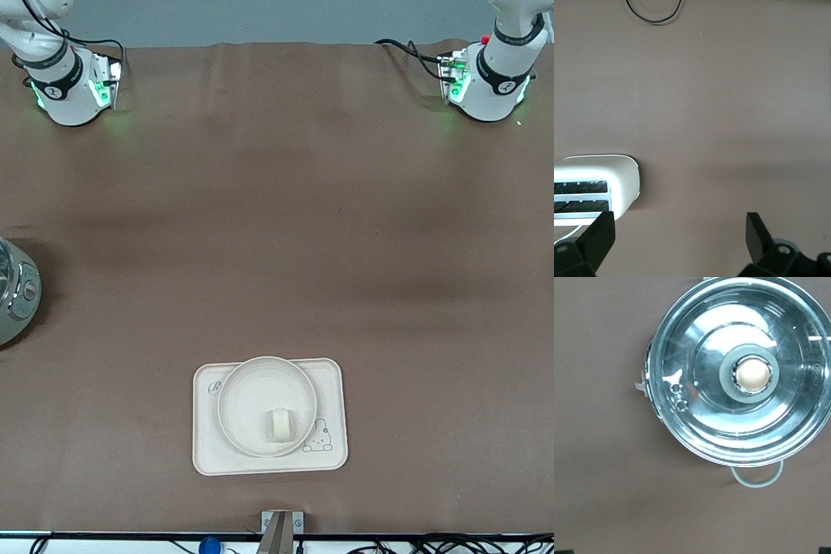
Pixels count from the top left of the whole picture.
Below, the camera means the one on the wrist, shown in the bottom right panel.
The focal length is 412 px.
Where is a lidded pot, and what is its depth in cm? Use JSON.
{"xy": [746, 383], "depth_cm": 45.8}
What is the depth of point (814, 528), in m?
0.677
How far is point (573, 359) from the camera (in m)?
0.615
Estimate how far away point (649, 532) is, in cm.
65.7
